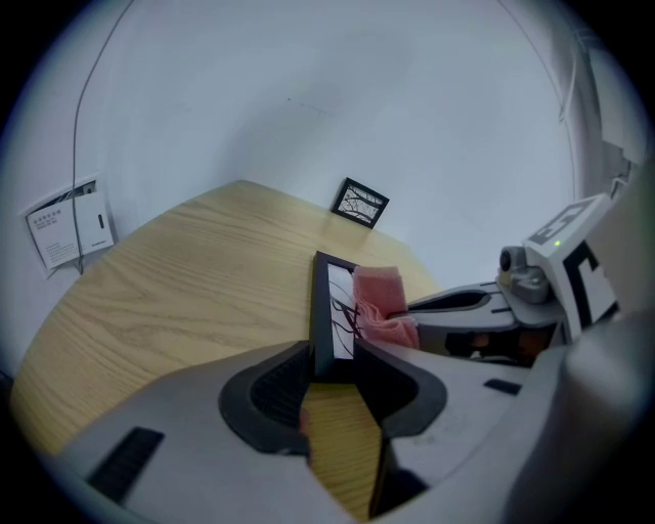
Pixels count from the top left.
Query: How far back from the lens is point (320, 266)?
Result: 7.2 inches.
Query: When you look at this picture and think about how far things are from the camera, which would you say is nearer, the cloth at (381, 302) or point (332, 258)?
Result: The cloth at (381, 302).
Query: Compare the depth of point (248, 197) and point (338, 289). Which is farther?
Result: Point (248, 197).
